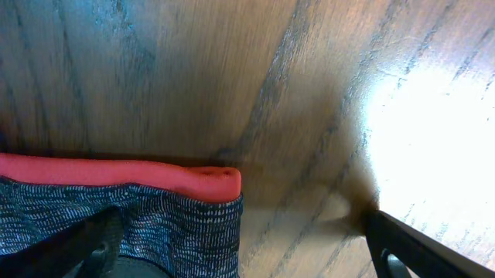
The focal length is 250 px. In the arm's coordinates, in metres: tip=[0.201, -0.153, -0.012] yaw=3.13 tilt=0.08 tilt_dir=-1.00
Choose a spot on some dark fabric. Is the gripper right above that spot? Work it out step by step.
Dark fabric: at (181, 235)
Going straight down, the gripper lands at: (244, 229)
Offset right in the picture: about -0.022 m
Offset up in the picture: about 0.003 m
Picture right, in the arm's axes = (cos(yaw), sin(yaw)) = (cos(3.13), sin(3.13)) = (-1.000, 0.012)
Picture up, in the arm's axes = (-sin(yaw), cos(yaw)) = (-0.012, -1.000)
Move = offset right * picture right + offset up * picture up = -0.022 * (-1.000, 0.012) + 0.003 * (-0.012, -1.000) = (0.022, -0.003) m
New position = tip + move = (0.201, -0.153) + (0.022, -0.003) = (0.223, -0.156) m
Distance to move = sqrt(0.022^2 + (-0.003)^2) = 0.022 m
Lined up (within 0.02 m)? 0.022 >= 0.02, so no
